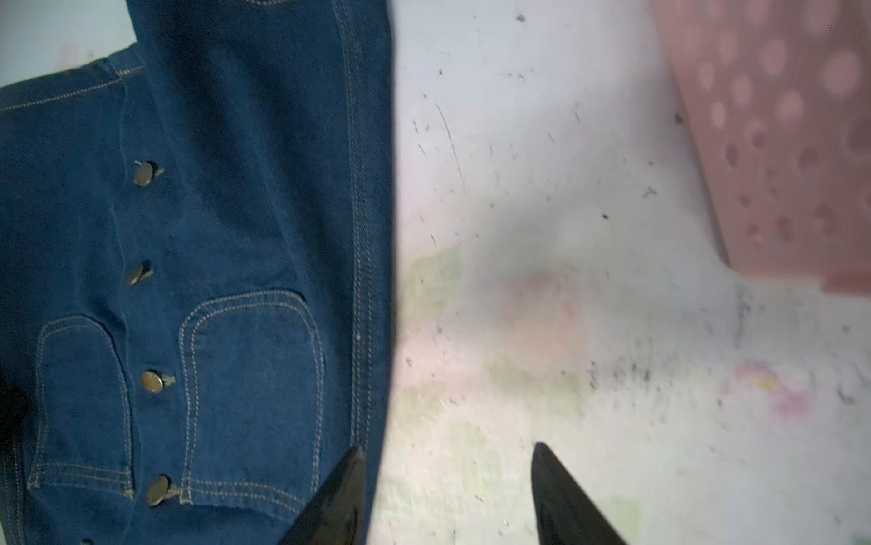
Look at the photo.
to get to the denim at (243, 95), which way does the gripper go and how far on each axis
I need it in mm. No need to be exact. Reply in plain English. Answer: 118 mm left, 100 mm up and 153 mm forward, relative to the hand.
